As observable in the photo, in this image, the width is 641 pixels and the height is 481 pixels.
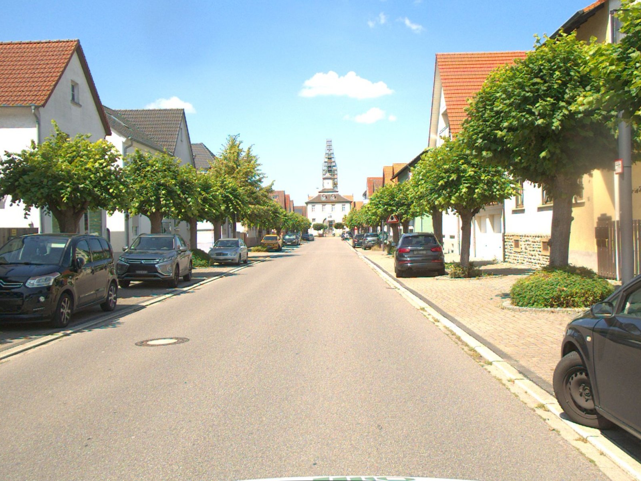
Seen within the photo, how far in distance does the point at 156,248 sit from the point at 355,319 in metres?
13.0

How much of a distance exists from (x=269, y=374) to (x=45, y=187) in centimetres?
1124

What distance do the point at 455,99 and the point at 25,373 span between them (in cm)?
3591

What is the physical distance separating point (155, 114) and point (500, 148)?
112 feet

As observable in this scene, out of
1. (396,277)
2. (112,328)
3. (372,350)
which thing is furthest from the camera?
(396,277)

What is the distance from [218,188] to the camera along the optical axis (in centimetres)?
3908

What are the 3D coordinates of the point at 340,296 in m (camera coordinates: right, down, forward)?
(0.52, 1.35, 16.46)

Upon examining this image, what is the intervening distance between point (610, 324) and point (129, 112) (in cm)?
4272

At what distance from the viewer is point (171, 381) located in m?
6.94

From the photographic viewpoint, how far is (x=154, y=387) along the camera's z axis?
22.1ft

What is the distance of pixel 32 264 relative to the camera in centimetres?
1180

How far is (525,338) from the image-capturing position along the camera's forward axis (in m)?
9.42

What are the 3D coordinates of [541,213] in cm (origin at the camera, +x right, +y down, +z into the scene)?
(820, -94, 2383)

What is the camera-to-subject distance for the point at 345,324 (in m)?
11.2

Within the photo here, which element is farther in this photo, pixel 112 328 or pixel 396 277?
pixel 396 277

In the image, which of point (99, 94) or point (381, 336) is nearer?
point (381, 336)

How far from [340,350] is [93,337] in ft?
14.5

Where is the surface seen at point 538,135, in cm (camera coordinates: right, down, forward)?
(417, -192, 1233)

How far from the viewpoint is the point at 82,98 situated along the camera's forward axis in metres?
27.2

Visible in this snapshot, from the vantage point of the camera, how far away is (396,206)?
3967 centimetres

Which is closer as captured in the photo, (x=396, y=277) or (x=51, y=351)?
(x=51, y=351)

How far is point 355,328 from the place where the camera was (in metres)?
10.7

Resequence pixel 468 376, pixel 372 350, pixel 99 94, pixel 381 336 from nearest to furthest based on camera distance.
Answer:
1. pixel 468 376
2. pixel 372 350
3. pixel 381 336
4. pixel 99 94
